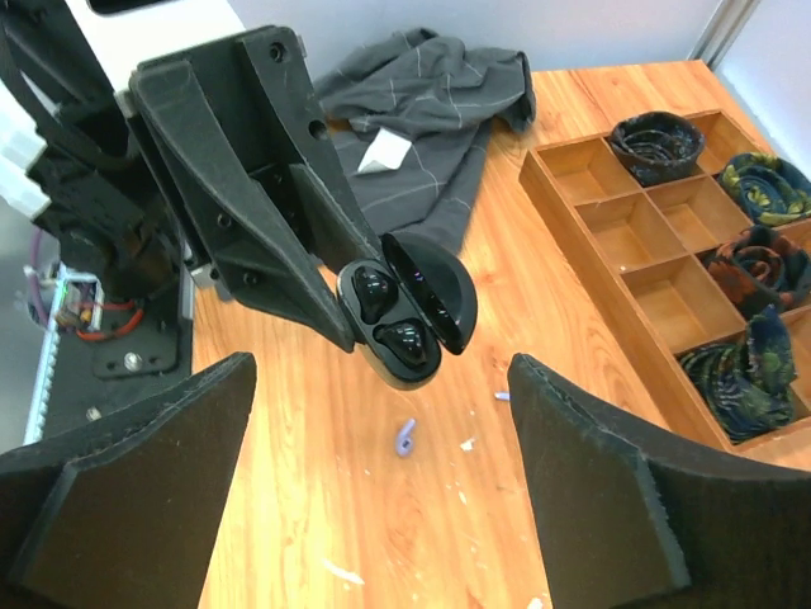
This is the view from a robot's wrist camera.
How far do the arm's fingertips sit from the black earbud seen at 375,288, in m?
Close to 0.033 m.
